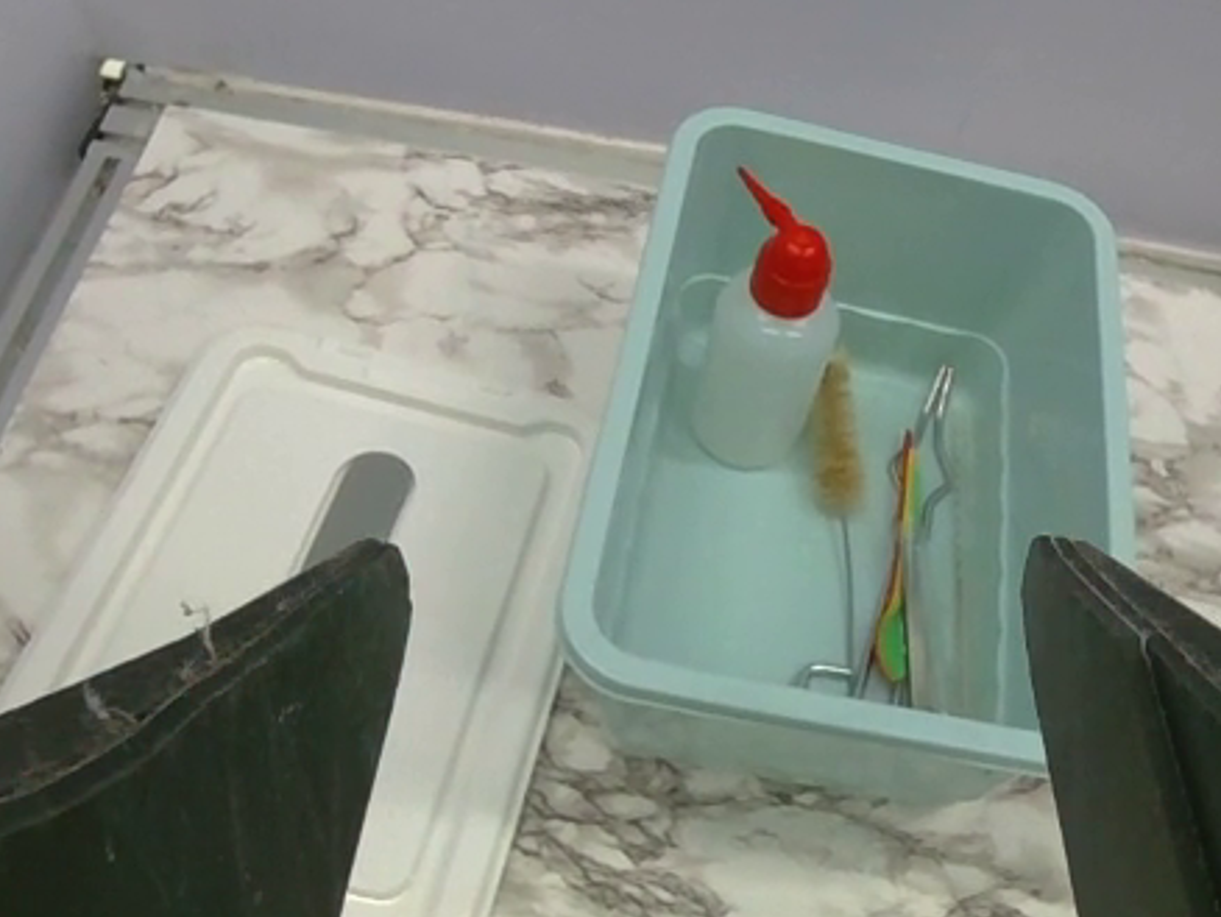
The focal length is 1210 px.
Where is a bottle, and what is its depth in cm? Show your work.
Position in the image: (773, 316)
Edge pixels: (714, 313), (835, 336)
Size in pixels = sqrt((835 - 714)**2 + (336 - 313)**2) = 123 px
True size ~ 5.7 cm
Distance = focal length * true size / size in pixels = 1210 * 5.7 / 123 = 56.1 cm
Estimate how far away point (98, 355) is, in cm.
59.3
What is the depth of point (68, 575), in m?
0.529
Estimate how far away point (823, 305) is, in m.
0.554
